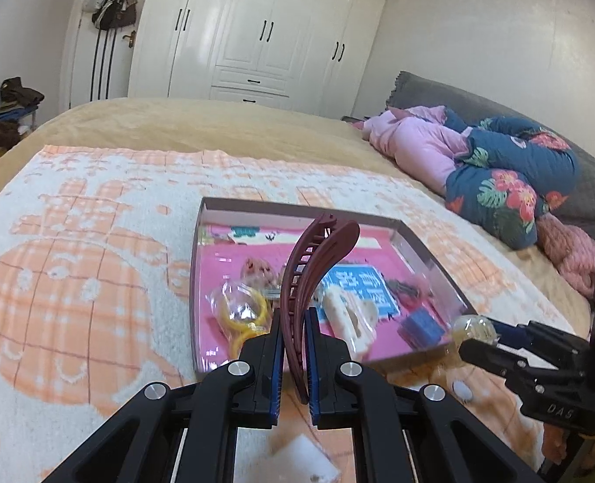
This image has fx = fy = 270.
How much distance lies between the surface at x=172, y=164 and the shallow box at x=420, y=245, point to point?
1. 2.049m
2. 0.449m
3. 0.959m
-> 2
How much distance lies between the surface at x=99, y=228 and the maroon banana hair clip at x=309, y=275, point to point?
1. 0.448m
2. 0.715m
3. 0.281m
-> 3
How much distance lies between the surface at x=430, y=292 and the surface at x=209, y=61, point to point?
1. 5.182m
2. 2.594m
-> 2
How much distance lies between the surface at x=453, y=53 and the surface at x=508, y=277, point to point?
1. 2.157m
2. 5.410m
3. 3.416m
4. 8.568m
-> 1
Check: the shallow box at x=420, y=245 nearer than 0.2m to camera?
1. Yes
2. No
-> 2
Do you think the surface at x=430, y=292 or the maroon banana hair clip at x=309, y=275 is closer to the camera?
1. the surface at x=430, y=292
2. the maroon banana hair clip at x=309, y=275
-> 2
Camera-to-surface at x=209, y=61 range?
1. 3.467m
2. 1.978m
3. 6.077m
4. 10.652m
-> 2
How much distance separates the camera from the surface at x=163, y=93?
1. 0.563m
2. 1.983m
3. 0.300m
4. 1.057m
-> 2
